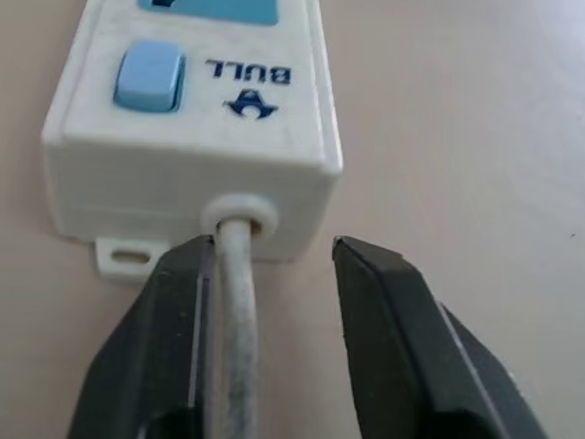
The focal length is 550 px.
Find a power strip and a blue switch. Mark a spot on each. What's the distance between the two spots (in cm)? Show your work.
Power strip: pixel (191, 115), depth ~ 9.8 cm
Blue switch: pixel (152, 69), depth ~ 9.9 cm
Gap across the image ~ 1.1 cm
Depth gap = 9.9 - 9.8 = 0.1 cm
Straight-line distance = sqrt(gap across the image**2 + depth gap**2) = sqrt(1.1**2 + 0.1**2) = 1.1 cm
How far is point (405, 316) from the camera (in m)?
0.068
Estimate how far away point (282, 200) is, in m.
0.105
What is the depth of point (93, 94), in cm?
9.9
